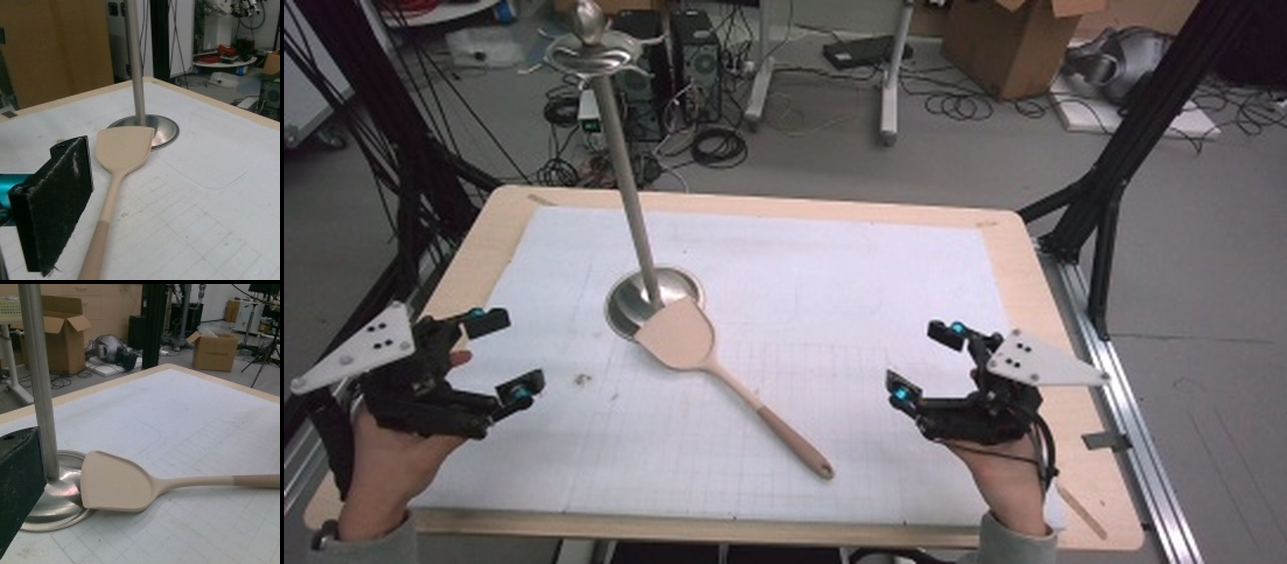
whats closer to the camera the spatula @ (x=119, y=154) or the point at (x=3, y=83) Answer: The nearer one is the spatula @ (x=119, y=154).
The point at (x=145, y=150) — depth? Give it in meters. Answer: Roughly 0.42 metres.
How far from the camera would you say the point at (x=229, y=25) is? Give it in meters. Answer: I'd say 3.01 metres.
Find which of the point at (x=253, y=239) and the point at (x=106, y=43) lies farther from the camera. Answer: The farther one is the point at (x=106, y=43).
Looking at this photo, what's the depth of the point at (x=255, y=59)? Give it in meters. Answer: About 2.97 metres from the camera.
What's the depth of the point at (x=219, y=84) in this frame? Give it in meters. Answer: 2.67 metres from the camera.
